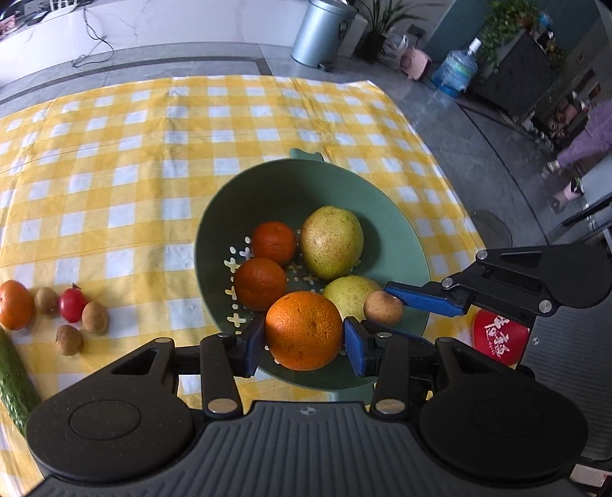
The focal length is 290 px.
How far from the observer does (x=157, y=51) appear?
3.344 ft

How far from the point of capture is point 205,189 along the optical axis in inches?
11.68

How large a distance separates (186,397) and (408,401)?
20.4 centimetres

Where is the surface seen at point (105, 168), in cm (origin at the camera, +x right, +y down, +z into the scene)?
(-23.9, -10.3, 26.4)

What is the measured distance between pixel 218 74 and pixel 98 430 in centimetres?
135.8

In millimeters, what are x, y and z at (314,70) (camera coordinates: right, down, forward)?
(39, -984, 1296)

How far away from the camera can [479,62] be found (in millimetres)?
1693

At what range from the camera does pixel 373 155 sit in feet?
1.352

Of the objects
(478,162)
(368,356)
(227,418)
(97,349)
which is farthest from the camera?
(478,162)

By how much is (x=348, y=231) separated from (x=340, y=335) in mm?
127

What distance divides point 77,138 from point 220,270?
0.955 feet

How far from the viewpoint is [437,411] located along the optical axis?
0.177 ft

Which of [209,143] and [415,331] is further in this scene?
[209,143]

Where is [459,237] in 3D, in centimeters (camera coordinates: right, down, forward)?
(23.5, -2.7, 39.6)

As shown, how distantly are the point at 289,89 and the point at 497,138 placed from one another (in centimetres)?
228.7

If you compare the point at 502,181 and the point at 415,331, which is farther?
the point at 502,181

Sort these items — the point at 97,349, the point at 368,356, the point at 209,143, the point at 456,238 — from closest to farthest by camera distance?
1. the point at 368,356
2. the point at 97,349
3. the point at 209,143
4. the point at 456,238

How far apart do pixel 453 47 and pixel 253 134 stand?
8.365 ft

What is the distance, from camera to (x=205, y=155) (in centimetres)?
31.7

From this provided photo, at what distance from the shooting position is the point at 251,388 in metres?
0.222

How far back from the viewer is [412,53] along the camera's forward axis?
5.133 ft

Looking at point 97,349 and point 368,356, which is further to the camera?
point 97,349

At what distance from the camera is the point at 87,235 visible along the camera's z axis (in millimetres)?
228
